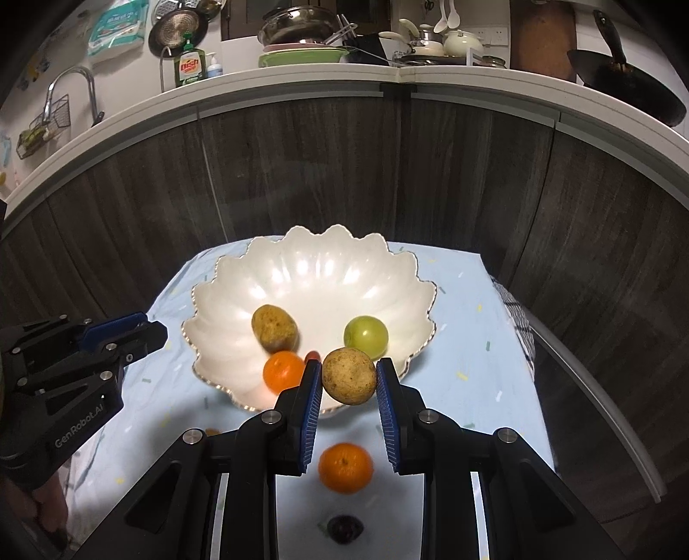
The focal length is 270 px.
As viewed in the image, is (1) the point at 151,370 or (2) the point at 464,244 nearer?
(1) the point at 151,370

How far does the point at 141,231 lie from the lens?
422 mm

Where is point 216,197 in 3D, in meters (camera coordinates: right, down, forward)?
(-0.268, -0.199, 0.470)

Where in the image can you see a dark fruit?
(343, 528)

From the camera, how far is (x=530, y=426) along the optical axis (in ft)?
0.67

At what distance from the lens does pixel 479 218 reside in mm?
438

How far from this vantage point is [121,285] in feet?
1.49

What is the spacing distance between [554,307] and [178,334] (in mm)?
576

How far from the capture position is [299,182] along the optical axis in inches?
20.95

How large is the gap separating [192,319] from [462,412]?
1.006 feet

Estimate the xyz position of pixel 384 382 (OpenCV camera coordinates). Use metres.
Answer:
(0.014, 0.033, 0.095)

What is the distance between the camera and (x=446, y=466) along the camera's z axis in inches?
2.02

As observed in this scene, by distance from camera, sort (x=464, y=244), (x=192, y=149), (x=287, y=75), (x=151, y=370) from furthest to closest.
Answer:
(x=464, y=244) → (x=192, y=149) → (x=287, y=75) → (x=151, y=370)

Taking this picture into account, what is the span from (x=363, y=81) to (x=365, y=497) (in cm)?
67.7

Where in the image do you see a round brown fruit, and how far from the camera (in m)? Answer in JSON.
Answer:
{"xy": [349, 376], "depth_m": 0.107}

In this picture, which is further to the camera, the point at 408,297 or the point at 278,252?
the point at 278,252

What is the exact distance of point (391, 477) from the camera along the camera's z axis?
0.19 meters

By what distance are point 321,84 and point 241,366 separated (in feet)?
1.73

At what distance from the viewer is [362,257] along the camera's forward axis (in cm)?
36.8
